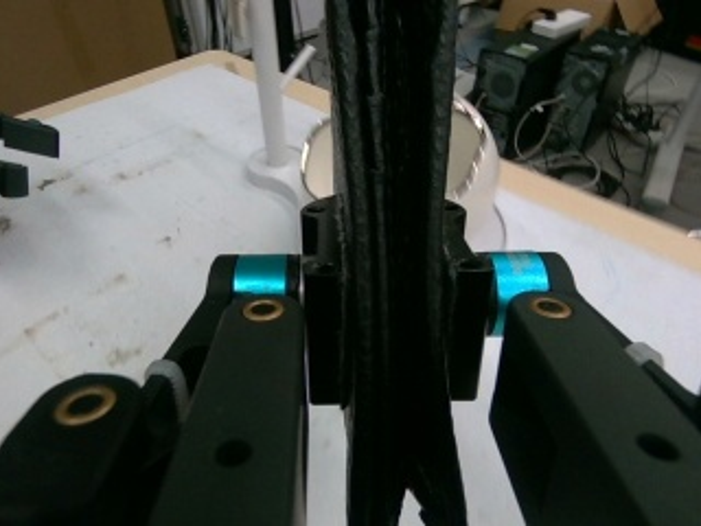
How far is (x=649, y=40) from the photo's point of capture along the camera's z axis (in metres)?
2.314

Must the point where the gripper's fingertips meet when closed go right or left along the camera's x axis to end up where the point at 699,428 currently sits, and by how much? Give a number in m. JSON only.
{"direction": "right", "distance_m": 0.039}

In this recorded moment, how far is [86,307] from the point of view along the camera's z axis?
13.30 inches

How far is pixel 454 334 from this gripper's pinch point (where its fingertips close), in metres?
0.026

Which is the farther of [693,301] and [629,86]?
[629,86]

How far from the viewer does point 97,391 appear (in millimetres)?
60

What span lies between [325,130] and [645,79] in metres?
2.267

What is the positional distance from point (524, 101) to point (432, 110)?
165.0 centimetres

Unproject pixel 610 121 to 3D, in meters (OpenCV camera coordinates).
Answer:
(0.947, -0.516, 1.750)

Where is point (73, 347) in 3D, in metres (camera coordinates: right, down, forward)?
(-0.185, 0.056, 0.312)

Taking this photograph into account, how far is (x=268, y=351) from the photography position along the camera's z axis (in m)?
0.066

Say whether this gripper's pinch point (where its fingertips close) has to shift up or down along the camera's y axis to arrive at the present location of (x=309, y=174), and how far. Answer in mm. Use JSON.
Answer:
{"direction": "up", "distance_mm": 68}

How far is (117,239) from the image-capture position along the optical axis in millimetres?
393

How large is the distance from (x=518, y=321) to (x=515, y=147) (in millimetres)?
1706

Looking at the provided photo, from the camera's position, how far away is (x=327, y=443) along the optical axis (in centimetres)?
26.3

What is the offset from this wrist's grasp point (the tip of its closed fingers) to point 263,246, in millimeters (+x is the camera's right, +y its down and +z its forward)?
(-77, -20, 272)

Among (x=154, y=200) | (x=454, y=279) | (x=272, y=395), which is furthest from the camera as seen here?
(x=154, y=200)

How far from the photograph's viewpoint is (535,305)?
76 millimetres

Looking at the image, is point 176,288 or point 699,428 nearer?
point 699,428

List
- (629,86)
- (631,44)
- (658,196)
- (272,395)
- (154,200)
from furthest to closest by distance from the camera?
(629,86), (631,44), (658,196), (154,200), (272,395)

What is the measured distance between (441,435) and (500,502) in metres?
0.193

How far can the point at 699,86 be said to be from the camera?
1451 millimetres

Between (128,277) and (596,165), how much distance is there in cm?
156.8

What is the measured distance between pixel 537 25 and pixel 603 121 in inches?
16.71

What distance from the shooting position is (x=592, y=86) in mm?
1508

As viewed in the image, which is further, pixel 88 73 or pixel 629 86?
pixel 629 86

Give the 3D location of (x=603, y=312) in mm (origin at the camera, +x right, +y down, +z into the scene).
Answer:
(173, 34, 329)
